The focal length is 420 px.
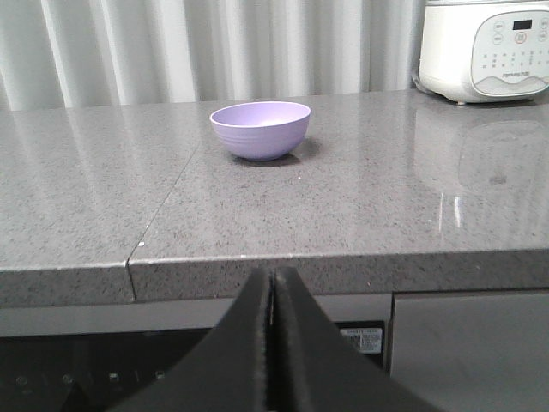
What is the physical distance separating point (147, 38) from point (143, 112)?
0.581 ft

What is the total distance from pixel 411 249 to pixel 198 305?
0.612 ft

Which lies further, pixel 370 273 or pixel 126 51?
pixel 126 51

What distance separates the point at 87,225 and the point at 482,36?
635 mm

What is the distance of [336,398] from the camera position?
0.061m

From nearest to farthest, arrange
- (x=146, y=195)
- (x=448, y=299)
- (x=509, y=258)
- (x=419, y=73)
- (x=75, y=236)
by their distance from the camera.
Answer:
(x=509, y=258), (x=448, y=299), (x=75, y=236), (x=146, y=195), (x=419, y=73)

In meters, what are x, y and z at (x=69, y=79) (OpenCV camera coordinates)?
(-0.446, -0.246, 0.940)

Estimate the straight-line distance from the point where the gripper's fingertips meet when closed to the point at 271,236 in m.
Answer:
0.259

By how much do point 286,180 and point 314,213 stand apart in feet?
0.296

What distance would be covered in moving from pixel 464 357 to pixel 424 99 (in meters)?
0.545

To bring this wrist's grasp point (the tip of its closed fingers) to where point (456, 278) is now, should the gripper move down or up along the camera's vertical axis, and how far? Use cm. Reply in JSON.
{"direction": "down", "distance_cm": 4.2}

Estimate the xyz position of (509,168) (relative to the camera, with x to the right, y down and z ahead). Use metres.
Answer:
(0.265, -0.026, 0.486)

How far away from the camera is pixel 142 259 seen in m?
0.357

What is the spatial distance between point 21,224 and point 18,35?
26.62 inches

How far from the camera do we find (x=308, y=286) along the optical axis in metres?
0.361

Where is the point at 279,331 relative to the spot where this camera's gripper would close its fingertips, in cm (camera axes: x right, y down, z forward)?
(0.1, 0.2, -2.4)

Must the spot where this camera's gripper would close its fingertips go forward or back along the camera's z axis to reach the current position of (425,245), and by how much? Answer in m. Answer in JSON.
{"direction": "forward", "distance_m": 0.230}

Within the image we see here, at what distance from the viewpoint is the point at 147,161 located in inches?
23.05

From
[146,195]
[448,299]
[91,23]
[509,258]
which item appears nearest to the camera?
[509,258]

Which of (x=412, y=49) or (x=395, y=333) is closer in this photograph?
(x=395, y=333)

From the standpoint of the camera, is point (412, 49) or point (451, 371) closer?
point (451, 371)

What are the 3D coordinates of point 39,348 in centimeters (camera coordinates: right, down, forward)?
(-22.2, 14.9, 40.9)

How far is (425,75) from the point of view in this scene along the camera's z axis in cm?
82.5

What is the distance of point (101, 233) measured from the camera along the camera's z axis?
404 mm

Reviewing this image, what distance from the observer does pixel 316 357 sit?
0.074m

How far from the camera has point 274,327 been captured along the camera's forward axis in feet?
0.336

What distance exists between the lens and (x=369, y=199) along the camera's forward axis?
436 millimetres
